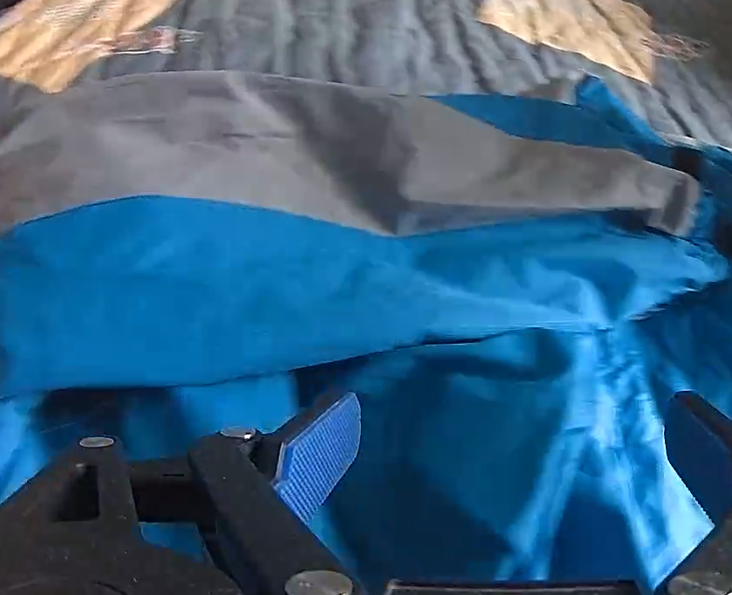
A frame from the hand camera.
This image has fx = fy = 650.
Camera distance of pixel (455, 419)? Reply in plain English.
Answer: Approximately 271 mm.
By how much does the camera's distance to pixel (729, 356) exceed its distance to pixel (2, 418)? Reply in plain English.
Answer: About 76 mm further away.
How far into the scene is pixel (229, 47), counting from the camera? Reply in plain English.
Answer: It's roughly 546 mm from the lens.
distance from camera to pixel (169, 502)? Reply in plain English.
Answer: Estimated at 87 mm.
